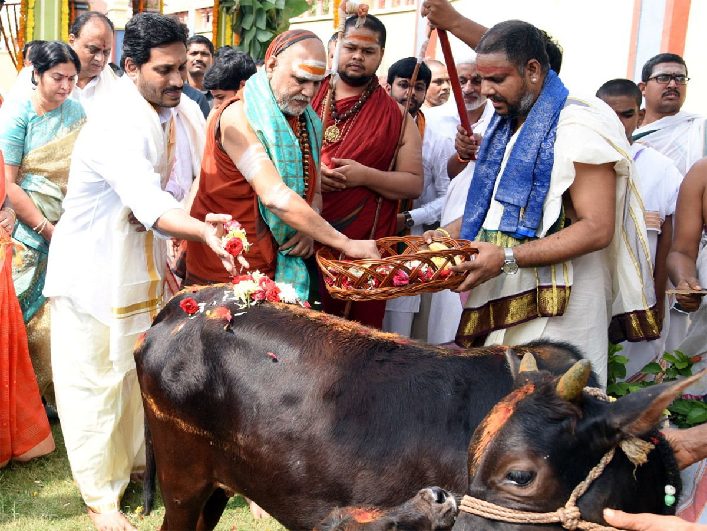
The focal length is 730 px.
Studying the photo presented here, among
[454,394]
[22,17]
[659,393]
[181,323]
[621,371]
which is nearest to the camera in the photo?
[659,393]

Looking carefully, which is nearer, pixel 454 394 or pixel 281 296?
pixel 454 394

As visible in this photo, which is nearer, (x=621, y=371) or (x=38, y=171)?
(x=621, y=371)

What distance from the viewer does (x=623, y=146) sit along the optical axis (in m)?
3.14

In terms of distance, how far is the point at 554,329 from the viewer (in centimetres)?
322

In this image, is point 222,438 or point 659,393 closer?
point 659,393

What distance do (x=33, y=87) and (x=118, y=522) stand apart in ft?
9.76

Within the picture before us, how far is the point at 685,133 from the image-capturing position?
5.96 meters

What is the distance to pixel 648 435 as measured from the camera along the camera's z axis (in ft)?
6.30

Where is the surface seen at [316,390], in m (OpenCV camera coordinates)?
(-0.13, 0.44, 2.59)

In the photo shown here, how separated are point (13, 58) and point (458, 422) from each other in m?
6.35

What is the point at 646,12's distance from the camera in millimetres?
8375

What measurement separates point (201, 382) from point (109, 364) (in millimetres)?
1493

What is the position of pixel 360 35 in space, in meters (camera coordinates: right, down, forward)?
(0.05, -1.43, 4.53)

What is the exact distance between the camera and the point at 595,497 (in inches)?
71.1

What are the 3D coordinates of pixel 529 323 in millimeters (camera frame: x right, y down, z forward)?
(792, 261, 3266)

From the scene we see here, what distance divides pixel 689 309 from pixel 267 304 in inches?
83.7

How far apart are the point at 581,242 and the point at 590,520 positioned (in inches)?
58.6

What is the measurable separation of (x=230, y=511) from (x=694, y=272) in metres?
2.85

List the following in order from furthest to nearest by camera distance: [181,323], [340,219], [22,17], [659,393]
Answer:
1. [22,17]
2. [340,219]
3. [181,323]
4. [659,393]

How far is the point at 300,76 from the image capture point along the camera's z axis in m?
3.52

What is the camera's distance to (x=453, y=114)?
20.4 feet

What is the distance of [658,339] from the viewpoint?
12.1ft
